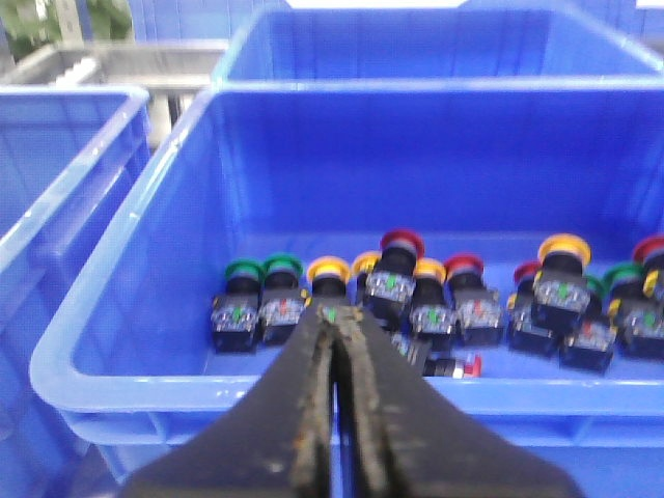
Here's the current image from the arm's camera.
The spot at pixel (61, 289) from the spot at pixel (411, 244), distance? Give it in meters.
Around 0.261m.
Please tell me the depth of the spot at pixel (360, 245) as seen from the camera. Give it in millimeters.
Around 512mm.
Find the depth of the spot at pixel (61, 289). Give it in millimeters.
Around 300mm.
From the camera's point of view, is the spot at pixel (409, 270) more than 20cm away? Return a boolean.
True
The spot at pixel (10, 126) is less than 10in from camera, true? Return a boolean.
False
